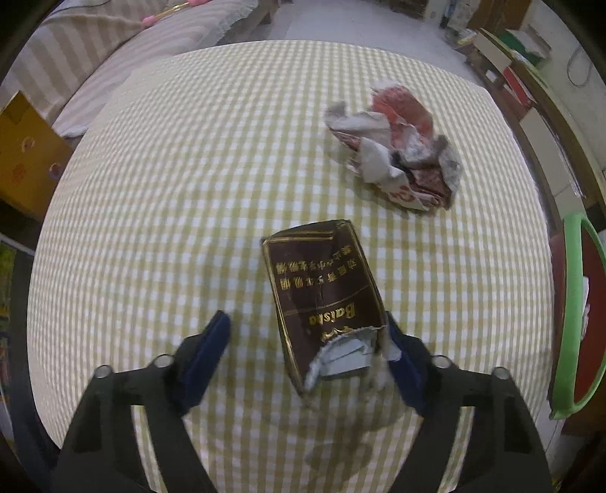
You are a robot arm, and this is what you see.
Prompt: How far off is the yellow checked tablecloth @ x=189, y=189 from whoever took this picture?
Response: About 0.132 meters.

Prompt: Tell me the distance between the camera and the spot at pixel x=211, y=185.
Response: About 0.133 meters.

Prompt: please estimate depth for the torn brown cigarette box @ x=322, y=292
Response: About 0.099 meters.

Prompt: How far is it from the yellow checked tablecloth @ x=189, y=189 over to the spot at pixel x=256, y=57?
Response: About 0.177 meters.

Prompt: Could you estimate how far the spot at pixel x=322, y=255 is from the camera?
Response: About 0.104 meters.

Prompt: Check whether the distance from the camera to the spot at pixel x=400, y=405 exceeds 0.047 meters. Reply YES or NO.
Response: YES.

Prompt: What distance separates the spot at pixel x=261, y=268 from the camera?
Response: About 0.119 meters.

